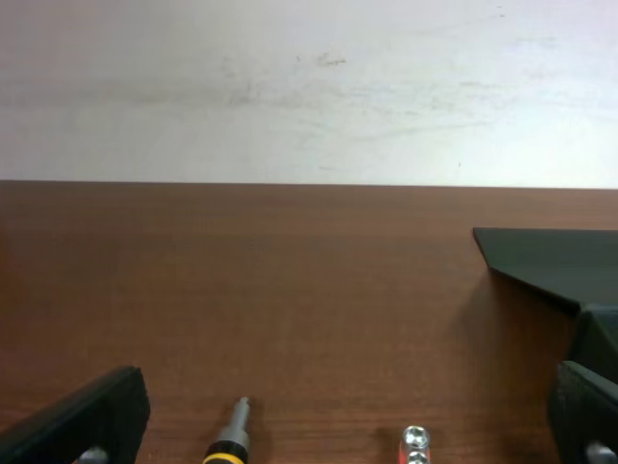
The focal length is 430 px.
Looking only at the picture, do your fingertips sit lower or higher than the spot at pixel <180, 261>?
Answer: lower
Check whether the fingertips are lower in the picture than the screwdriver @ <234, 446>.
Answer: no
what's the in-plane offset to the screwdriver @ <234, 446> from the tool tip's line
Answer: left by 6.6 cm, down by 14.3 cm
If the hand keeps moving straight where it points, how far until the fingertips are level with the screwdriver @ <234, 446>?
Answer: 9.4 cm
